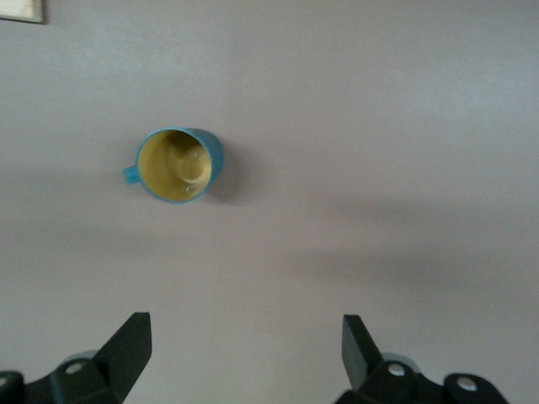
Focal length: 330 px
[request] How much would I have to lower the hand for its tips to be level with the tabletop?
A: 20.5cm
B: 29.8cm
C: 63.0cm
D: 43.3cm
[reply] B
